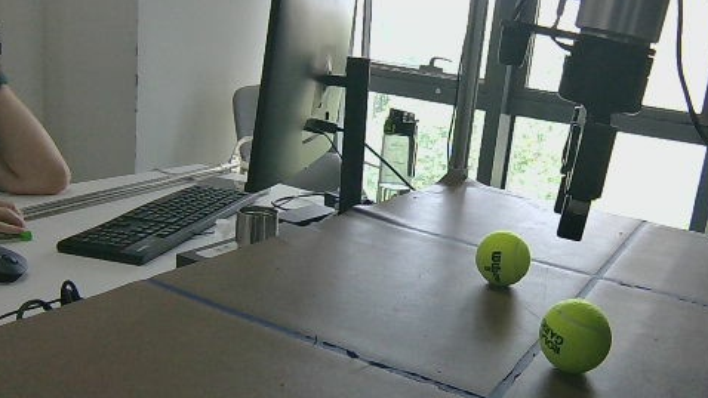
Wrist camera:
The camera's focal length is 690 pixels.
To grasp the tennis ball at (576, 330), the gripper must open about 6.6 cm.
The tennis ball at (576, 330) has a depth from the camera of 62.3 cm.
